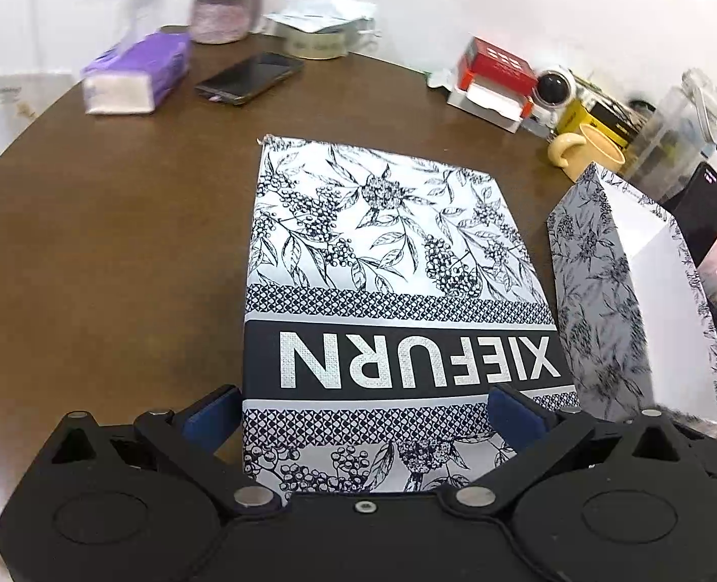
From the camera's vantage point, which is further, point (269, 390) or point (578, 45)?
point (578, 45)

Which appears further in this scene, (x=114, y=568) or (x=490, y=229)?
(x=490, y=229)

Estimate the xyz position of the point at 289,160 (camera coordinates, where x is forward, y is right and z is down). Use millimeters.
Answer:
(205, -39, -74)

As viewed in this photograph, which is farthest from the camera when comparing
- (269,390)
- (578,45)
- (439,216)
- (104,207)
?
(578,45)

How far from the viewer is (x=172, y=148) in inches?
13.61

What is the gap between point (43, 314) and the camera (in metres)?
0.23

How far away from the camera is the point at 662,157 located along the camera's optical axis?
453 mm

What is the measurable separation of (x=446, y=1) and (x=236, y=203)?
1.604ft

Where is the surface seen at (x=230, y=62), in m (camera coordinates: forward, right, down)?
(0.466, -0.191, -0.336)

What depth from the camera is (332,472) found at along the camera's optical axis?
11.8 centimetres

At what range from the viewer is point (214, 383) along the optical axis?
0.790ft

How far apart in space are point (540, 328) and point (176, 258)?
10.48 inches

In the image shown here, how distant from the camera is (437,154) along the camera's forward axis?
0.44 m

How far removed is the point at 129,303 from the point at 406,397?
22.5 centimetres

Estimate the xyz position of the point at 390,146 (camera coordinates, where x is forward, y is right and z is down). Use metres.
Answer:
(0.428, 0.038, -0.172)

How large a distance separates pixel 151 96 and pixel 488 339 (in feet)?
1.39

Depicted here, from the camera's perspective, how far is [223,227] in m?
0.31

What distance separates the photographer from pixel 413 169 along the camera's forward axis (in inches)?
9.20

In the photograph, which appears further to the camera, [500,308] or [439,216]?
[439,216]

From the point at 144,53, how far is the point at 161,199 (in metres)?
0.21

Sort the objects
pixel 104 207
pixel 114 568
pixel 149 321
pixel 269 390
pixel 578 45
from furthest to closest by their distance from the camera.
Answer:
pixel 578 45, pixel 104 207, pixel 149 321, pixel 269 390, pixel 114 568

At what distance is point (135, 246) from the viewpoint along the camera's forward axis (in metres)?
0.28

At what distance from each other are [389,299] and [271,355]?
0.06m
